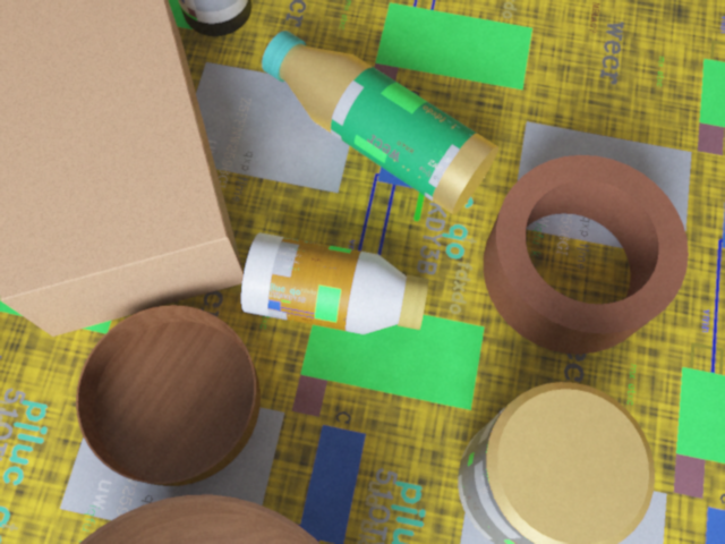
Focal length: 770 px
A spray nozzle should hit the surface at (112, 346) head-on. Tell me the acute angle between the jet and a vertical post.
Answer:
approximately 88°
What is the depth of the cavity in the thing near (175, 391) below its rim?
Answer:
approximately 26 mm
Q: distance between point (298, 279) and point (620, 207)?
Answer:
approximately 199 mm
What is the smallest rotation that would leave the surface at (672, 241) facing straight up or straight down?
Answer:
approximately 0°
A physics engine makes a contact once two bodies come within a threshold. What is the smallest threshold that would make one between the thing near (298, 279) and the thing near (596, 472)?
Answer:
approximately 66 mm
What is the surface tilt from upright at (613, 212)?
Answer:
approximately 0°
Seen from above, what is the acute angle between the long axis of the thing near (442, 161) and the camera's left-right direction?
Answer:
approximately 37°
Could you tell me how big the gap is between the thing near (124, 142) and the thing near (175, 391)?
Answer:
approximately 10 mm
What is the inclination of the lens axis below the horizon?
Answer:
approximately 70°
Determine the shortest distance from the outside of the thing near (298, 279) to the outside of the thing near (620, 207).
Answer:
approximately 38 mm
